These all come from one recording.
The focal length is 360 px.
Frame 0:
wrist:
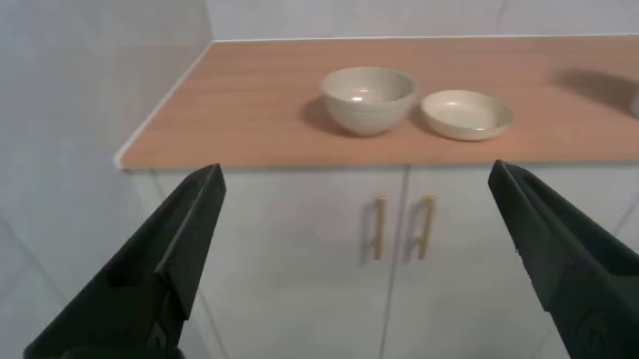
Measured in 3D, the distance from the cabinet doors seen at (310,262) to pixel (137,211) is 30.4 cm.
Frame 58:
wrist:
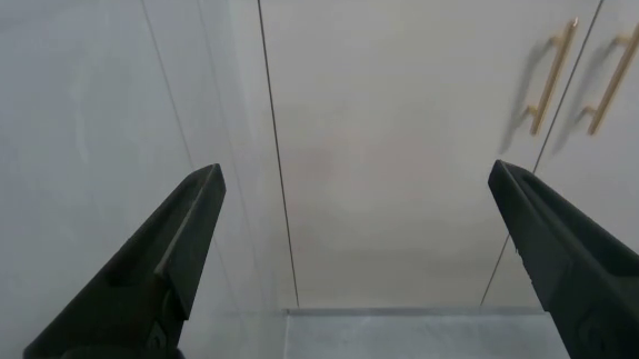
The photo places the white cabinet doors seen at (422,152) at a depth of 52.3 cm.
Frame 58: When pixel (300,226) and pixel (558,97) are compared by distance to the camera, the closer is pixel (558,97).
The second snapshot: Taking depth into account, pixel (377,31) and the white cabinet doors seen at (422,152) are 18.9 cm apart.
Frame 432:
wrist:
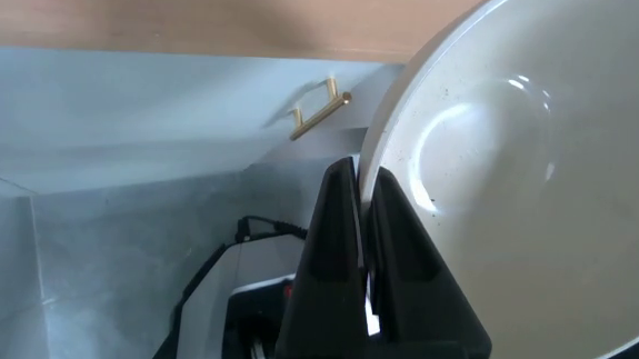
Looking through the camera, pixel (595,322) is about 13.8 cm away.
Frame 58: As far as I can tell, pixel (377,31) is 41.6 cm from the camera.
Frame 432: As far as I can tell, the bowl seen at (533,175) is 16.3 cm from the camera.
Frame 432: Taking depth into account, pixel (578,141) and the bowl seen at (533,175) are 2.3 cm apart.
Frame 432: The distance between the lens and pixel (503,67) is 14.2 cm.
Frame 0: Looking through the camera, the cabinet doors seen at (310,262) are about 67.2 cm away.
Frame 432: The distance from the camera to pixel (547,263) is 15.5 cm.
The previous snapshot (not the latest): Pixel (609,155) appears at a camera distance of 52.3 cm.
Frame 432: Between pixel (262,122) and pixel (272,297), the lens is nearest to pixel (262,122).
